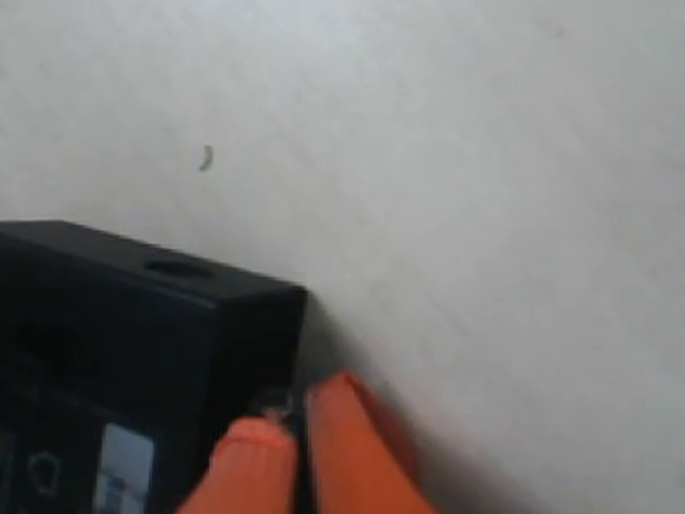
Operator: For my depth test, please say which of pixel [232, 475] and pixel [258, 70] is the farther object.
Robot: pixel [258, 70]
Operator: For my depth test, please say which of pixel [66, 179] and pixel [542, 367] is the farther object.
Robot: pixel [66, 179]
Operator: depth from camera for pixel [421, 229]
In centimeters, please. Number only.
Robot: 11.4
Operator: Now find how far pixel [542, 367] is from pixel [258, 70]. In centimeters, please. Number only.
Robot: 5.8
